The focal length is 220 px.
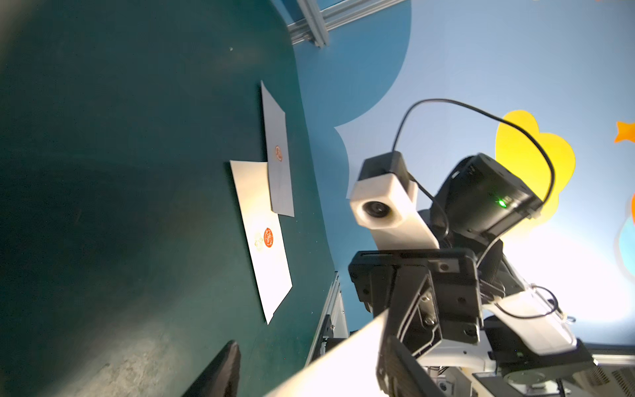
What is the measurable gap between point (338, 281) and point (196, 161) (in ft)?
2.14

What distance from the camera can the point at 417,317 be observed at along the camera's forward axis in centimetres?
16.7

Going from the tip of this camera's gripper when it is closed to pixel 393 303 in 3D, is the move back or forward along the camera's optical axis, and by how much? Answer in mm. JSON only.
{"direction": "forward", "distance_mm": 53}

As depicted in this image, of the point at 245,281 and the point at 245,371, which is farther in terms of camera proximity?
the point at 245,281

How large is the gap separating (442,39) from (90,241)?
0.77 m

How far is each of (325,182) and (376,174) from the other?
0.54 metres

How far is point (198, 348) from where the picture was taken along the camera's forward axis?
207 mm

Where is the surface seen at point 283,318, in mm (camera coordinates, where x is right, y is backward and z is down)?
(-51, -370, 166)

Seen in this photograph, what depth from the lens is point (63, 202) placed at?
0.429 feet

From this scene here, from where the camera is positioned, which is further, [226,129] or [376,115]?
[376,115]

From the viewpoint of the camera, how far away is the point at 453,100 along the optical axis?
58.9 centimetres

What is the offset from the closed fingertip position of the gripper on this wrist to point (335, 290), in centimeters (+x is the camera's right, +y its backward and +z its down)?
(7.0, -62.1, 18.6)

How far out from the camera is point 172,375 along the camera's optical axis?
0.18 m

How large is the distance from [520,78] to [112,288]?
844 mm

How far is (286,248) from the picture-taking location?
411mm

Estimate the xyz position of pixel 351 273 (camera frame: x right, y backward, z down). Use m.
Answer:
(0.035, -0.204, 0.053)

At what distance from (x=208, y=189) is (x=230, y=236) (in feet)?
0.19

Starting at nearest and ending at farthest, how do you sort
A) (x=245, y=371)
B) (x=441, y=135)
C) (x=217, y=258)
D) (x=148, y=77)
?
(x=245, y=371) < (x=148, y=77) < (x=217, y=258) < (x=441, y=135)

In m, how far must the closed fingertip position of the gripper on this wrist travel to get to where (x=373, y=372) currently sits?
0.04

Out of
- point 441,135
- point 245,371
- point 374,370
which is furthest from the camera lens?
point 441,135

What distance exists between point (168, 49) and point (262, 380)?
37.4cm

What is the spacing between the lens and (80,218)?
0.14 m

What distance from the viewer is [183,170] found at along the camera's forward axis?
8.42 inches

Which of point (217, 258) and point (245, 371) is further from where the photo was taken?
point (217, 258)

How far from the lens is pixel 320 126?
2.195 feet

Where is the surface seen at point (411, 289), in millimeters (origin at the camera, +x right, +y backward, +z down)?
(67, -153, 50)

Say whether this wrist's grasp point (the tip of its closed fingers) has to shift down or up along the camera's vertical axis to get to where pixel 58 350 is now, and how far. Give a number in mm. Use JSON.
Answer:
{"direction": "down", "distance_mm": 20}
